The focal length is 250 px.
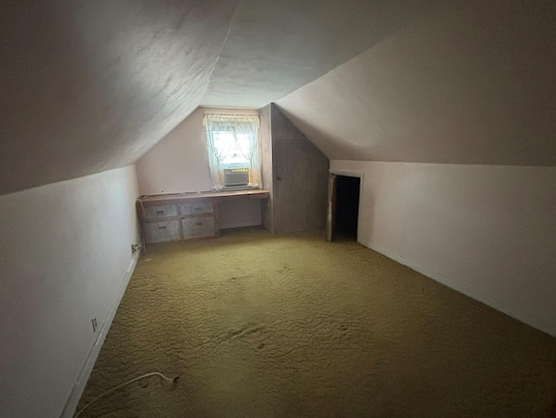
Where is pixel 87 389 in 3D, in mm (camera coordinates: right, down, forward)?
(-1160, 1096, 1511)

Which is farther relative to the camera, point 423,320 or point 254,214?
point 254,214

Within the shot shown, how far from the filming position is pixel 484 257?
242cm

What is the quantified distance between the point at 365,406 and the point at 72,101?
1.98 meters

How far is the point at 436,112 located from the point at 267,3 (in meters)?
1.54

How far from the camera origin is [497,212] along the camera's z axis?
231cm

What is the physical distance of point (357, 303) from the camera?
243 cm

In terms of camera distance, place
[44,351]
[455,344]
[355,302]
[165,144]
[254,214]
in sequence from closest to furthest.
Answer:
1. [44,351]
2. [455,344]
3. [355,302]
4. [165,144]
5. [254,214]

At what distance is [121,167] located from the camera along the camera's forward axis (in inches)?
121

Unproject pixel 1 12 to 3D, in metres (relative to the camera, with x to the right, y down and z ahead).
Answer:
(-0.47, -0.33, 0.42)

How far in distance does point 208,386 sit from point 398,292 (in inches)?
78.1

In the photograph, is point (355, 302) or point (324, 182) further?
point (324, 182)

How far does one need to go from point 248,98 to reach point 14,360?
355 cm

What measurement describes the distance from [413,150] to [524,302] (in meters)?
1.64

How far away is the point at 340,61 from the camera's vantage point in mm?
2210

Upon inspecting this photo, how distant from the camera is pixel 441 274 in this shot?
2831 millimetres

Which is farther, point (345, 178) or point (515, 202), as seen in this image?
point (345, 178)

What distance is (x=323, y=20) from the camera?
1.61 meters

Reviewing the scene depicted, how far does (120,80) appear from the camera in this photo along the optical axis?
108cm

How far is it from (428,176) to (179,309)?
296cm

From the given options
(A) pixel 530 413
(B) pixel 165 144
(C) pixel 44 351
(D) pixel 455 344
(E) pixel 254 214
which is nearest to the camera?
(C) pixel 44 351

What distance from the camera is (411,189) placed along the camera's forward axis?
3156mm

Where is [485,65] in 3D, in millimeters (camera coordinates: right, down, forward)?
(1207, -835, 1525)
